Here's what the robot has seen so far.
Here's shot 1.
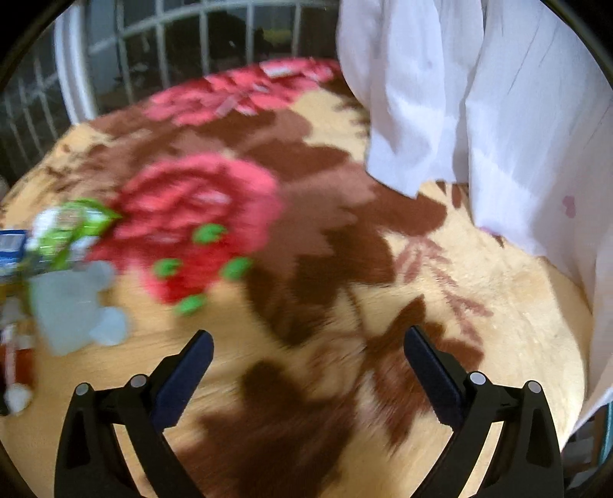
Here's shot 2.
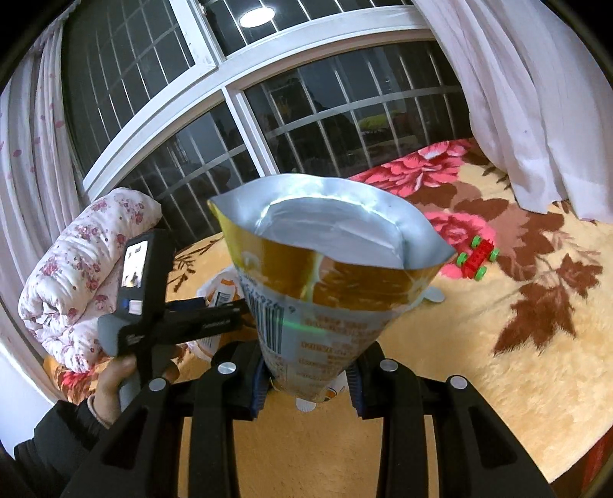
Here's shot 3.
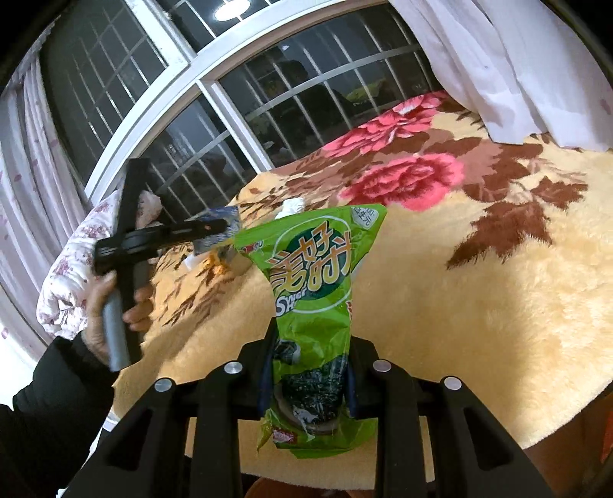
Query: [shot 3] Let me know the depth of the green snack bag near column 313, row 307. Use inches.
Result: That's 3.7 in.
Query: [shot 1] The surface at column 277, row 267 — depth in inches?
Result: I'd estimate 6.6 in.
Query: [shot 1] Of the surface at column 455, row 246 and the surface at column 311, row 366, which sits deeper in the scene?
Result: The surface at column 455, row 246 is deeper.
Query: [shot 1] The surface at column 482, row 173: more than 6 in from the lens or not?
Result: Yes.
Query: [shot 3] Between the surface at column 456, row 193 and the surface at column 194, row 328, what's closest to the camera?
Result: The surface at column 456, row 193 is closest.
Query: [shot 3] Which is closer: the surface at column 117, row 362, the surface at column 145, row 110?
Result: Going with the surface at column 117, row 362.
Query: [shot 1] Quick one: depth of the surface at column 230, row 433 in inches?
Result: Somewhere near 3.6 in.
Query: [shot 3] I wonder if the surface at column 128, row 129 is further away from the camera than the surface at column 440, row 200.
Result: Yes.
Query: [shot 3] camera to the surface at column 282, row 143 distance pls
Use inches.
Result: Around 29.2 in.
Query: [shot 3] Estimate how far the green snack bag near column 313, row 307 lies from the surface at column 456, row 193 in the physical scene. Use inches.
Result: 10.1 in or so.
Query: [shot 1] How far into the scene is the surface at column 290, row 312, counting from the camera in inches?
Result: 5.9 in, roughly.
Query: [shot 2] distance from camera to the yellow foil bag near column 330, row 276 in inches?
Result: Somewhere near 1.8 in.
